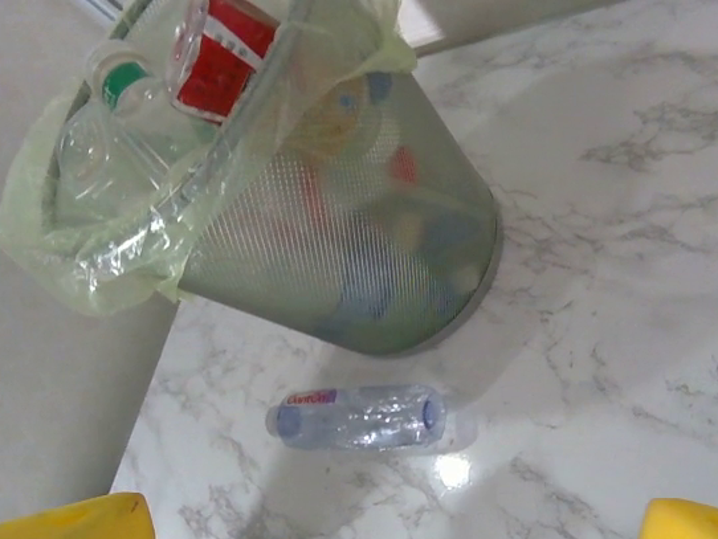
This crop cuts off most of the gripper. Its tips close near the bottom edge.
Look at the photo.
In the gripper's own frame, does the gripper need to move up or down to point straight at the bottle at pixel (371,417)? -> Down.
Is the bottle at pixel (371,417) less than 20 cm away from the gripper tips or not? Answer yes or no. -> No.
